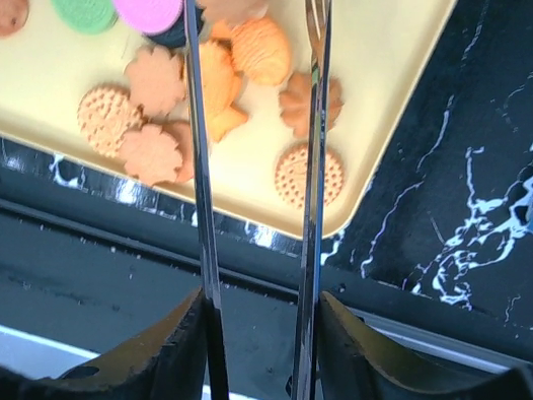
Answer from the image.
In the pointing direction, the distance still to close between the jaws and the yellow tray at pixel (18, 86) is 18.8cm.
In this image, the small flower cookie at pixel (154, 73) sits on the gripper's left.
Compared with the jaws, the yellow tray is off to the left.
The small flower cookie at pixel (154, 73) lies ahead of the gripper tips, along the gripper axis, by 17.1cm.
